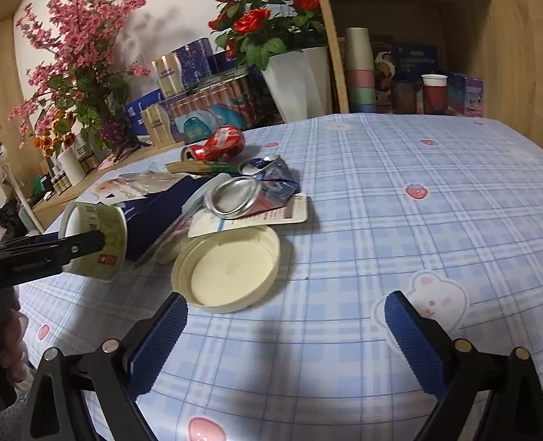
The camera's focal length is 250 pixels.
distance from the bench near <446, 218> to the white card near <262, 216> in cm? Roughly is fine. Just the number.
17
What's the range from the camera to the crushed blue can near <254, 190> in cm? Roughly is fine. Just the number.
21
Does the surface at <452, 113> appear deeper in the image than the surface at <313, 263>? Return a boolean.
true
